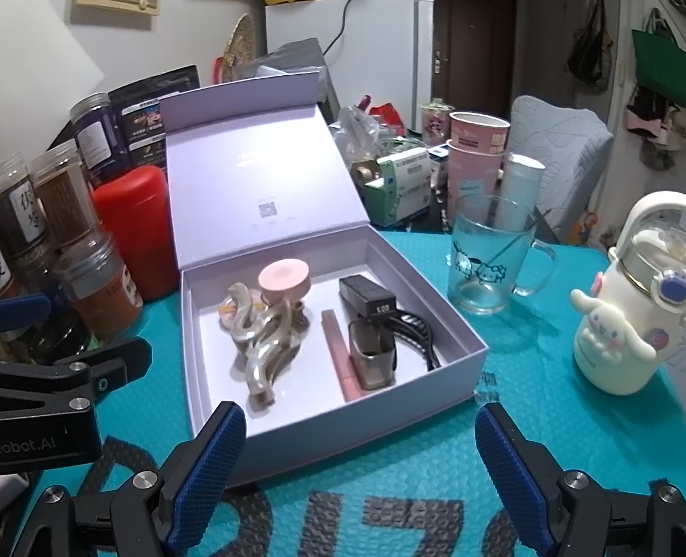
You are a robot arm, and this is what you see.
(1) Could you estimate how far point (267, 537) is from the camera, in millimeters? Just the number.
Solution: 191
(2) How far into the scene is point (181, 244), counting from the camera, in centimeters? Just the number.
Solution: 36.7
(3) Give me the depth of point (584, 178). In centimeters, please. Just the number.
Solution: 50.1
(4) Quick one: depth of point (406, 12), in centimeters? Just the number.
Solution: 83.4
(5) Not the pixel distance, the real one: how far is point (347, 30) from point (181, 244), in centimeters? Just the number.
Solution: 90.2
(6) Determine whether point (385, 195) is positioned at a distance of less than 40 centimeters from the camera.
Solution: No.
